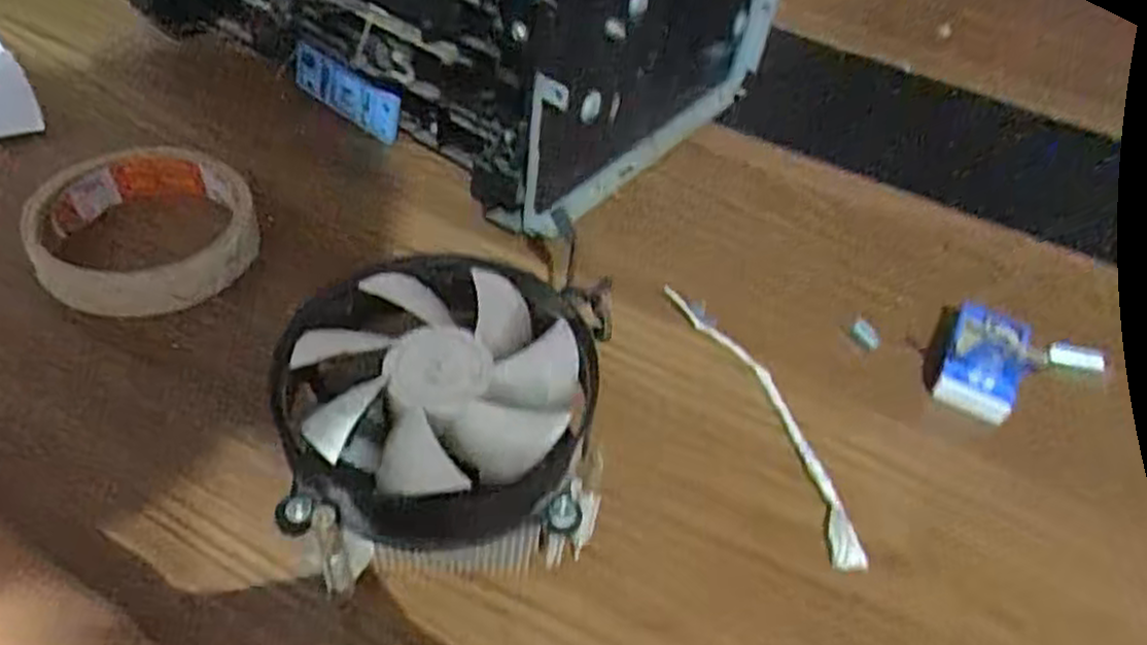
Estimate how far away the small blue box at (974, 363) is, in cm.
34.1
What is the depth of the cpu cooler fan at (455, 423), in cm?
26.3
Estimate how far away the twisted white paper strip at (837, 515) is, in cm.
31.7
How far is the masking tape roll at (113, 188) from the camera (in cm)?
34.7
